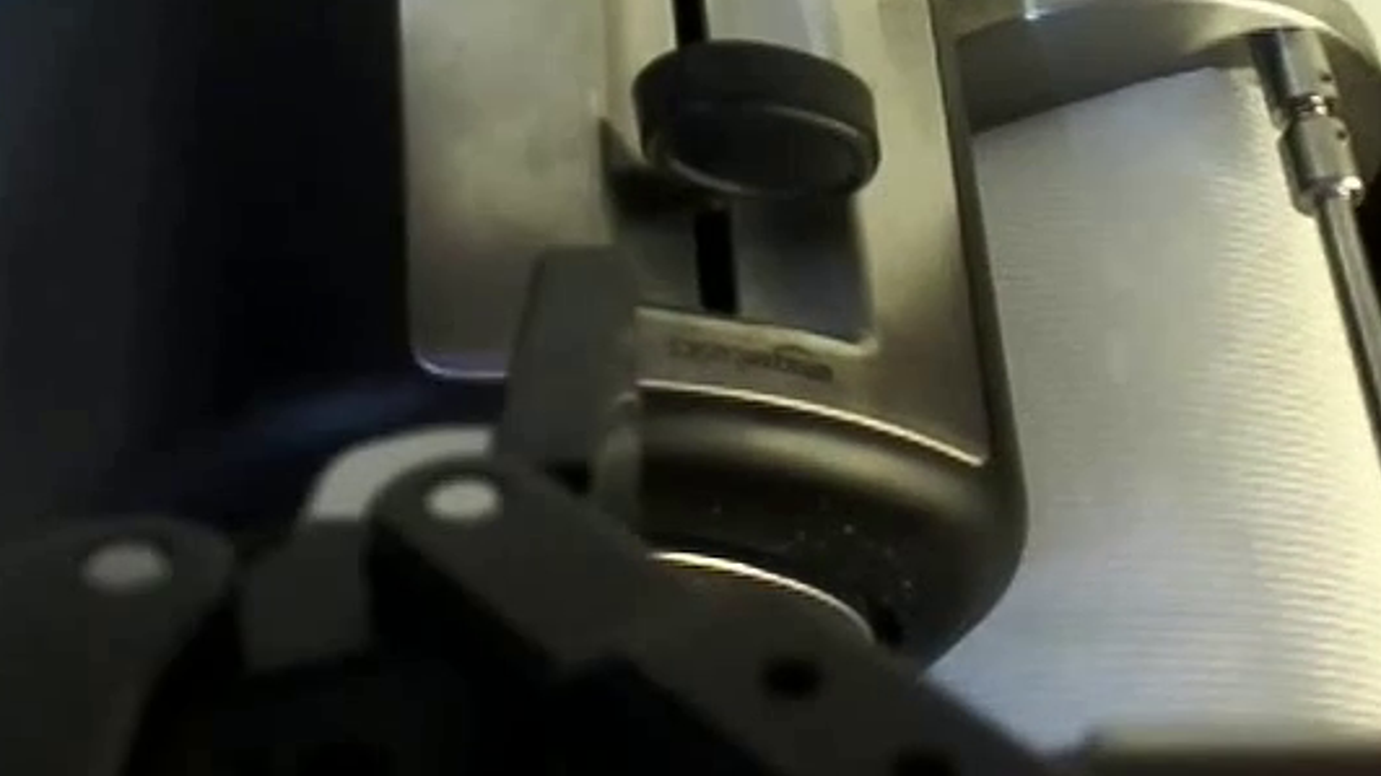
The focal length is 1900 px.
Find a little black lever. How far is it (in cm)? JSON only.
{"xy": [759, 118], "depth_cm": 25.7}
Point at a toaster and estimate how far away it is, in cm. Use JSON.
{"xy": [510, 35], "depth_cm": 26.5}
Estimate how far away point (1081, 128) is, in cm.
49.2
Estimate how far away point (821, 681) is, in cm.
9.2
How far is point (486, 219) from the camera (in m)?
0.25
